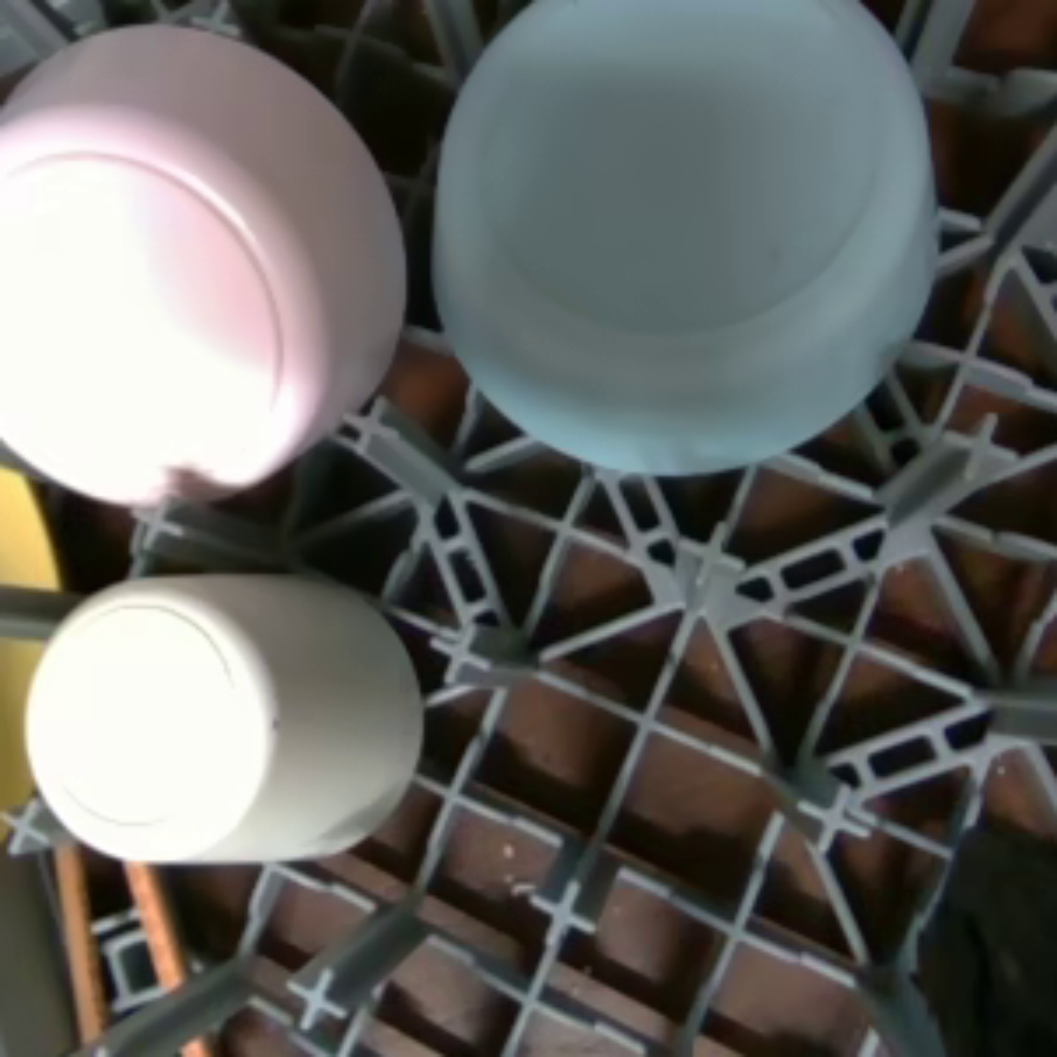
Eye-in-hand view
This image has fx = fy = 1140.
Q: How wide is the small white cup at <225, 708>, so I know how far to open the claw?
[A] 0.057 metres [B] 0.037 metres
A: [A]
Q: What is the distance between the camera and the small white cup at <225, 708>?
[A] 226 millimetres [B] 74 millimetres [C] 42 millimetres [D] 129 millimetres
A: [A]
